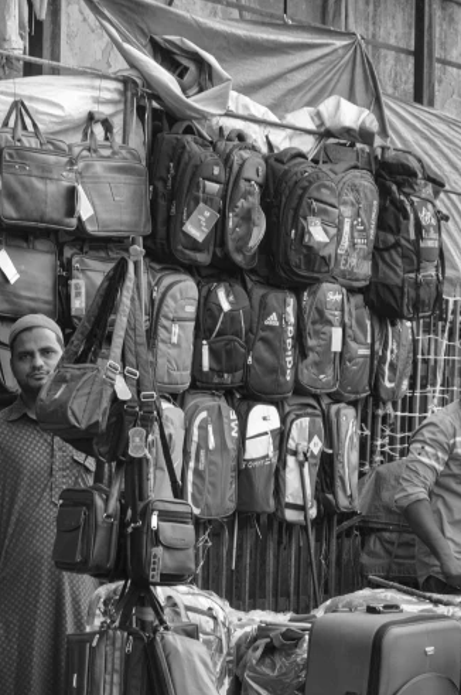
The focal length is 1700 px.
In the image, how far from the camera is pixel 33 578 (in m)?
6.19

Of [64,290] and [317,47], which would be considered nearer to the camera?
[64,290]

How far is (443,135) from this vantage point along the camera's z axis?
11927mm

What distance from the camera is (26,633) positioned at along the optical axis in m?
6.16

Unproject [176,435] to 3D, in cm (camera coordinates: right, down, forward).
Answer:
(-29, 46, 890)

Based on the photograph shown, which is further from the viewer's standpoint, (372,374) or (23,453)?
(372,374)

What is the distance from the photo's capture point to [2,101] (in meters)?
8.68

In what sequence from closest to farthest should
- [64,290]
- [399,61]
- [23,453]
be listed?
[23,453] < [64,290] < [399,61]

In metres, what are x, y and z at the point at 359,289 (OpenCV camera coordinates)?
(0.79, -0.35, 10.41)

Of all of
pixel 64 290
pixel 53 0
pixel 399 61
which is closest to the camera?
pixel 64 290

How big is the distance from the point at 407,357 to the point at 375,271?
0.61m

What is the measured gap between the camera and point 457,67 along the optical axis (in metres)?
13.8

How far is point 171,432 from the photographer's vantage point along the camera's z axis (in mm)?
8839

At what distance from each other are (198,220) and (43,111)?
3.26 ft

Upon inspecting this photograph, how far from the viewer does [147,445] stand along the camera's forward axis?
5384mm

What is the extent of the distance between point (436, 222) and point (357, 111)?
844 mm

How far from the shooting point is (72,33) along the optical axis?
38.4ft

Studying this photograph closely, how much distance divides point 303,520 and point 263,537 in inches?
10.1

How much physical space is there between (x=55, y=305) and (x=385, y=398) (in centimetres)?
271

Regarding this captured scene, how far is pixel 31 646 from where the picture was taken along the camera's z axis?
614 cm

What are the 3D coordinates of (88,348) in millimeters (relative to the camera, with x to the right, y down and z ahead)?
(-470, 5, 5626)

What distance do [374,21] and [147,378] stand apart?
9.47m
